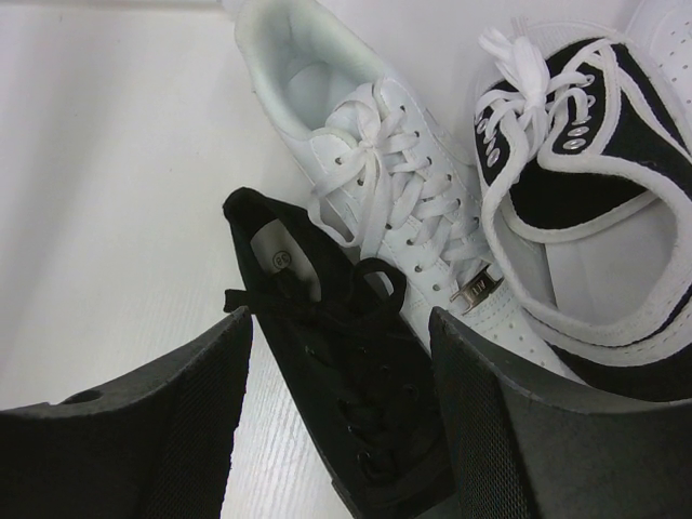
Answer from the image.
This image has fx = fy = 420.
[request] Which way should the end effector shift to line up with the white sneaker at x=378, y=159, left or right?
[reply] right
[request] Which side of the fingers is the black sneaker at x=357, y=372 on, and how far over, in centimeters?
[reply] right 0.9
[request] How much lateral travel brings the tool tip in line with the black-and-white sneaker at x=585, y=135, in centimeters?
[reply] right 10.8
[request] What depth does the camera see the black sneaker at x=357, y=372 at, in centimeters? Number only.
[reply] 22.1
